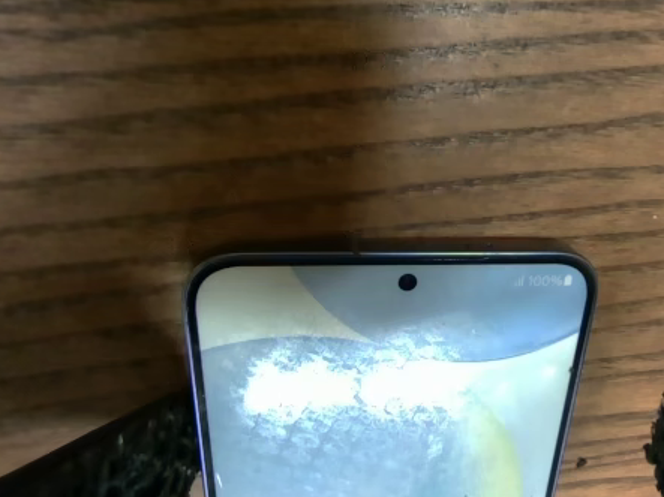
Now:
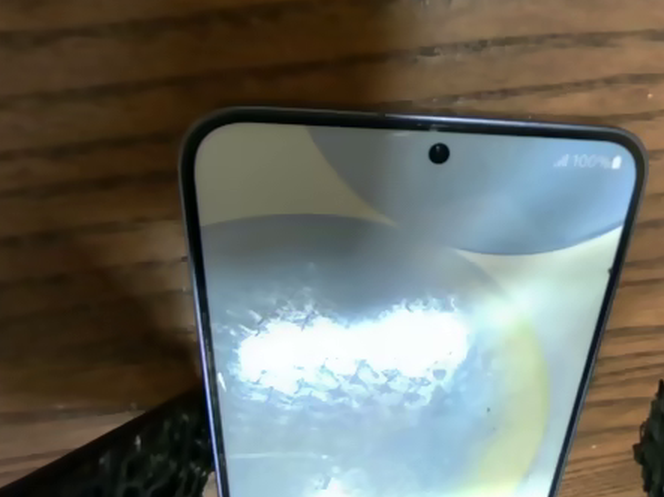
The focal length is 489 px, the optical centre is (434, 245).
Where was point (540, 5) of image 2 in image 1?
[564, 146]
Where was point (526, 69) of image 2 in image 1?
[551, 196]
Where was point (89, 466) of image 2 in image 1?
on the gripper
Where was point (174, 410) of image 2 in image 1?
on the gripper
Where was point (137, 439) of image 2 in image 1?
on the gripper
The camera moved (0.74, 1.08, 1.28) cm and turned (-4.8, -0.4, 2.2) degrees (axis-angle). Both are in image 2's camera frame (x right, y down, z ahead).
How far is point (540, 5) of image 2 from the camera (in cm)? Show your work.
Match in image 1: (564, 146)
Lens distortion: small
With the camera's turn undone = (564, 146) rotated by (4.8, 0.4, -2.2) degrees = (566, 97)
Shift in y = 97 - 5 = 92 px
Pixels from centre = 97 - 245 = -148 px
Depth = (focal length · move down - pixels from centre · move ahead) / shift = (489 · 1.08 - (-148) · 1.28) / 92 = (528.12 - (-189.44)) / 92 = 717.56 / 92 = 7.8 cm
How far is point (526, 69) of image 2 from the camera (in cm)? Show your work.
Match in image 1: (551, 196)
Lens distortion: small
With the camera's turn undone = (551, 196) rotated by (4.8, 0.4, -2.2) degrees = (553, 149)
Shift in y = 149 - 69 = 80 px
Pixels from centre = 149 - 245 = -96 px
Depth = (focal length · move down - pixels from centre · move ahead) / shift = (489 · 1.08 - (-96) · 1.28) / 80 = (528.12 - (-122.88)) / 80 = 651 / 80 = 8.1 cm
